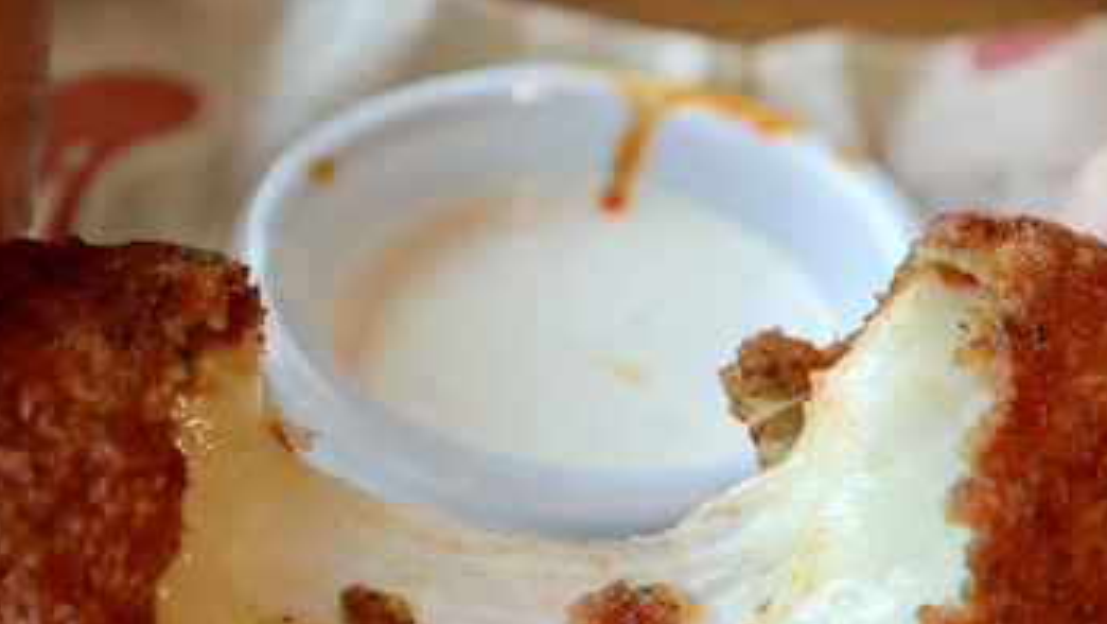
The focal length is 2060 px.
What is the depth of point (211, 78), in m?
0.24
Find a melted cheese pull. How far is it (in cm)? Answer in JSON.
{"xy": [510, 596], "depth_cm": 13.6}
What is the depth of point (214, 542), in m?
0.13
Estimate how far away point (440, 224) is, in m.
0.22
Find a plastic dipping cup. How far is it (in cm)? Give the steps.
Pixel: (555, 284)
Endpoints: (268, 329), (917, 227)
Span in pixels = sqrt((917 - 268)^2 + (329 - 227)^2) = 657 px
Actual span ≈ 6.8 cm
Distance from the camera = focal length * actual span / span in pixels = 2060 * 6.8 / 657 = 21.3 cm
